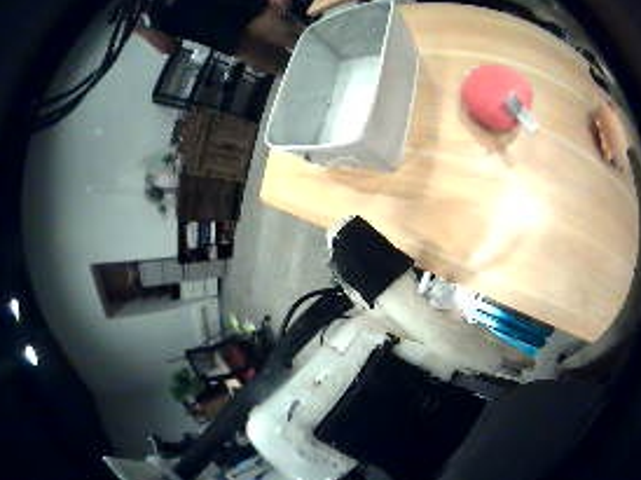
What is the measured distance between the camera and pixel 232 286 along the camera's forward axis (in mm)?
2658

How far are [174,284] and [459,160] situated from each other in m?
3.524

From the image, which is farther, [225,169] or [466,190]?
[225,169]

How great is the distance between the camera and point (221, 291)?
3.047 m

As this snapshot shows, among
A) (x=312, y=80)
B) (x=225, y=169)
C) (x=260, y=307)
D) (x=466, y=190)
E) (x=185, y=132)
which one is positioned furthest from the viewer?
(x=260, y=307)

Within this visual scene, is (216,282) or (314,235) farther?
(216,282)

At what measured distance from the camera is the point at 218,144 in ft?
5.666

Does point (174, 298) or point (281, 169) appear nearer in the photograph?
point (281, 169)

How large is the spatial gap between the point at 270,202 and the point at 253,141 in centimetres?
197.8

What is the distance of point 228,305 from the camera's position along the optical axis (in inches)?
113.78

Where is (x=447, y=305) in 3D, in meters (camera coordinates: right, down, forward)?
(0.250, 0.134, 0.288)

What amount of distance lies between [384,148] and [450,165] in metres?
0.129

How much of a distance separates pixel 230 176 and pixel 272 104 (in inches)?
41.50

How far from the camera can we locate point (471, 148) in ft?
0.715

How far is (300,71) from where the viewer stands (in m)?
0.295

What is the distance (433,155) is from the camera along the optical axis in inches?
10.39

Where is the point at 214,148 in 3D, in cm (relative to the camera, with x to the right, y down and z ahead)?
(-125.4, -103.9, 171.1)

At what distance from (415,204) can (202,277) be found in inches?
119.48

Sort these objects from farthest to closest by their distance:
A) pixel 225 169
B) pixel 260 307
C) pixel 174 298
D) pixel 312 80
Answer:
pixel 174 298, pixel 260 307, pixel 225 169, pixel 312 80

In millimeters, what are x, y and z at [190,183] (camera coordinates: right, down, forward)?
(-1514, -625, 1708)

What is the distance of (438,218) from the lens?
27.3cm

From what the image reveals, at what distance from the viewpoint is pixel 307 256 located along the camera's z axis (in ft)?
5.135

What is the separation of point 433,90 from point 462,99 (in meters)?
0.070
